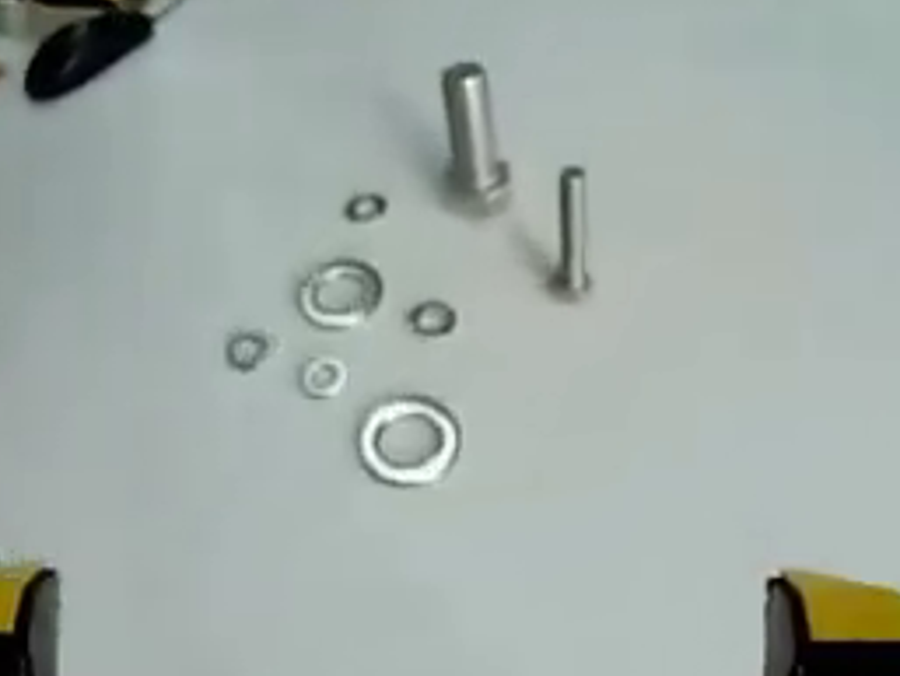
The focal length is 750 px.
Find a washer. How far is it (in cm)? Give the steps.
Pixel: (393, 411)
Edge pixels: (358, 441), (460, 441)
Apparent size = 460 − 358 = 102 px
Physical size ≈ 3.6 cm
Depth = focal length × physical size ÷ apparent size = 750 × 3.6 ÷ 102 = 26.5 cm
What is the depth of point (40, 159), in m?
0.443
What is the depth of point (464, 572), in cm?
21.7
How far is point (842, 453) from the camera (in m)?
0.213
